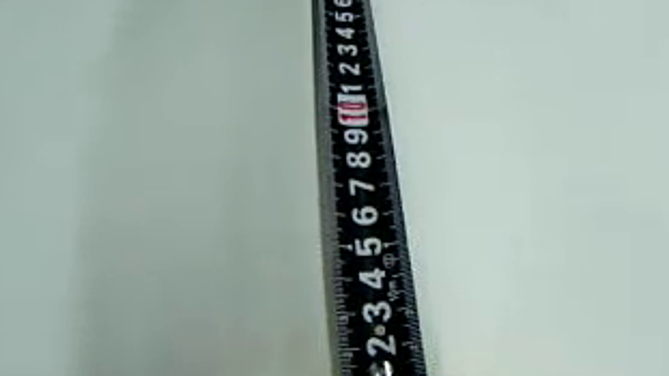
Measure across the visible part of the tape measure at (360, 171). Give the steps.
Real size ≈ 2.5 cm
Edge pixels: (320, 177), (395, 166)
Size in pixels = √((395 - 320)² + (177 - 166)²) = 76 px
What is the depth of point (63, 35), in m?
0.192
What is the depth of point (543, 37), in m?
0.194
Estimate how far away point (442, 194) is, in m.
0.157
